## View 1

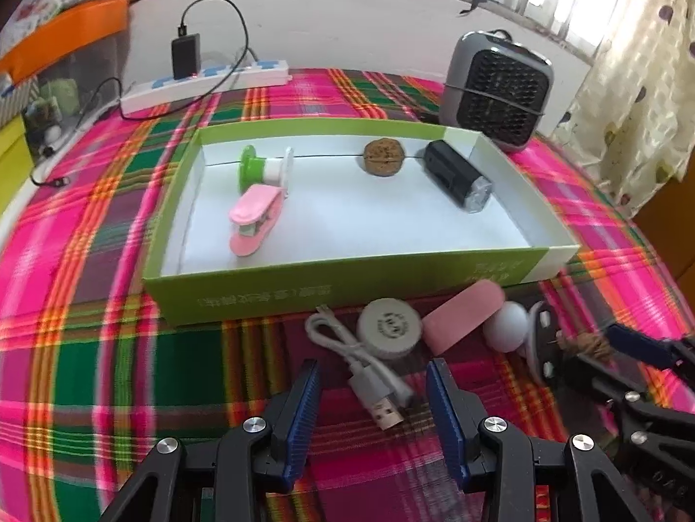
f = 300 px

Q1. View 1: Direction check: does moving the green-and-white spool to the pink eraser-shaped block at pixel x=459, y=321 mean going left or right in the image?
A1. right

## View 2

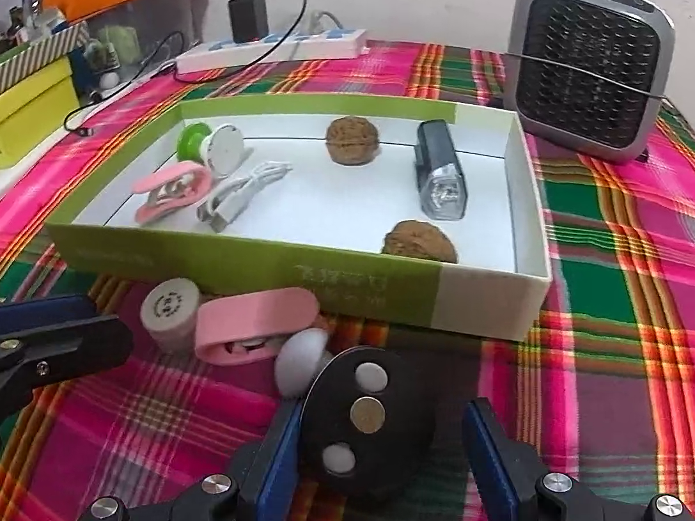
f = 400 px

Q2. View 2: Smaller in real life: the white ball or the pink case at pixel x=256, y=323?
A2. white ball

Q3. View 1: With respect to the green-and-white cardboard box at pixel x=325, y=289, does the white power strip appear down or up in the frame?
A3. up

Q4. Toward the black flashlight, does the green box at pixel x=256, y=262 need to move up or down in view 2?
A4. up

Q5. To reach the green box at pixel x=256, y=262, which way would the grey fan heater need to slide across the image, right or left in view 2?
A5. left

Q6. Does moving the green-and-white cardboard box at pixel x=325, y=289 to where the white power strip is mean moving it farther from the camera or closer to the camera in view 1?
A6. farther

